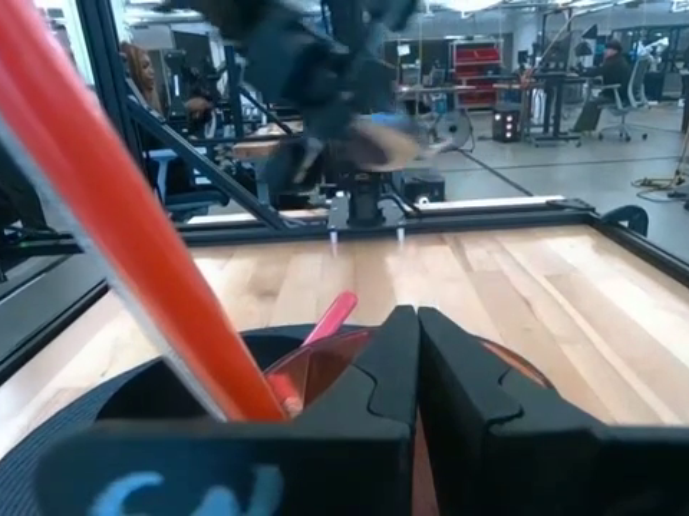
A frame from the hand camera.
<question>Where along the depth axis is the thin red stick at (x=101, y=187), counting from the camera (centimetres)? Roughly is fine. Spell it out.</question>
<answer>six centimetres</answer>
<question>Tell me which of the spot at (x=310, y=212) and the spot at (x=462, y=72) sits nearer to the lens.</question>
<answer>the spot at (x=310, y=212)</answer>
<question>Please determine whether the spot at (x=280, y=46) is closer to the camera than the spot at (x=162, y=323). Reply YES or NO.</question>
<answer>NO</answer>
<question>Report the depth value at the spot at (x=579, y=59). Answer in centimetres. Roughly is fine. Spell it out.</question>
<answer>four hundred forty-six centimetres</answer>
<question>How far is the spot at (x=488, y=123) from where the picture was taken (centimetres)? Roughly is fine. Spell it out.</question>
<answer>four hundred sixty-seven centimetres</answer>
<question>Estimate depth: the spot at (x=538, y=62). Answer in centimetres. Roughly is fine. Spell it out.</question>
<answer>four hundred forty-eight centimetres</answer>
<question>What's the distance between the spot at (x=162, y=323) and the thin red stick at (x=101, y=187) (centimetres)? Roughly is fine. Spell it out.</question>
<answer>two centimetres</answer>
